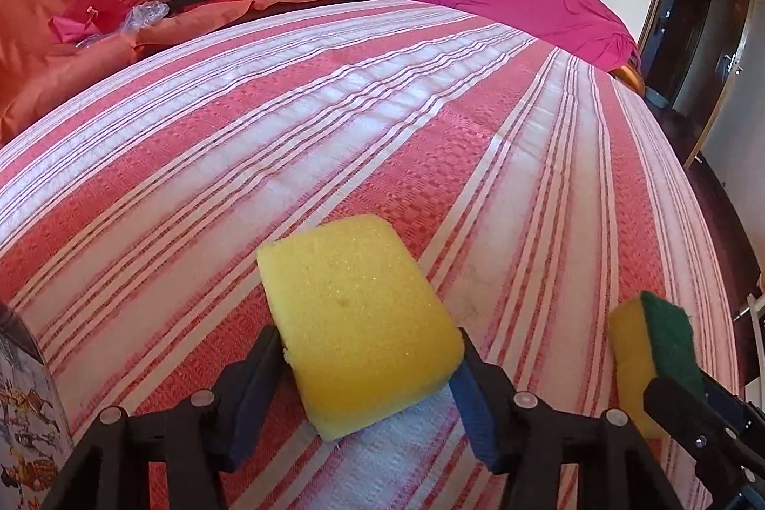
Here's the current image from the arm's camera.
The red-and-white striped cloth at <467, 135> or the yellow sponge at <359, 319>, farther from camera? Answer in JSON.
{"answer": "red-and-white striped cloth"}
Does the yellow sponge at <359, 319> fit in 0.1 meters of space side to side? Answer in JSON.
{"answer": true}
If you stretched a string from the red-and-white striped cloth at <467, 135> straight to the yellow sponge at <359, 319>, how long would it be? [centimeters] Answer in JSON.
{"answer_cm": 20.4}
